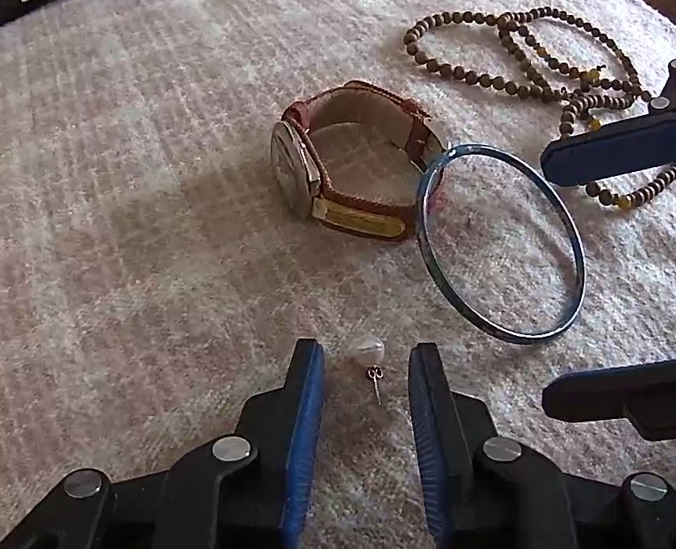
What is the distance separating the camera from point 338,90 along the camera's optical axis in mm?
164

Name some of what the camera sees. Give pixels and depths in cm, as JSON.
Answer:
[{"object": "pearl earring", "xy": [366, 352], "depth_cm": 13.3}]

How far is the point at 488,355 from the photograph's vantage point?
137 millimetres

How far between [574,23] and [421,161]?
193 mm

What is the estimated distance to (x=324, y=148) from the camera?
17.2cm

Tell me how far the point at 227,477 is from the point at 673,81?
185 mm

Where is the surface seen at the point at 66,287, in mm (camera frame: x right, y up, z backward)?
(-81, -5, -130)

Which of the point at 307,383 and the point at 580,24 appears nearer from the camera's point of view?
the point at 307,383

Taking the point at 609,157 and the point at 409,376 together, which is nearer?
the point at 409,376

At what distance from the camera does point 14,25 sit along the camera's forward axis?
0.651 feet

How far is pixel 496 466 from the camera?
2.96 inches

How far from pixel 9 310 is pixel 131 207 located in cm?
5.2

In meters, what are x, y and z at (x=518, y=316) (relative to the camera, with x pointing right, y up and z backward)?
(0.056, -0.014, -0.145)

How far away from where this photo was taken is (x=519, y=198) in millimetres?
170

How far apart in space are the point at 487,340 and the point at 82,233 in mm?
129

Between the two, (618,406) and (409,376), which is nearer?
(618,406)

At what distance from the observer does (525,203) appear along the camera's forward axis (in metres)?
0.170

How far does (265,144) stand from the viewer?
0.556 ft
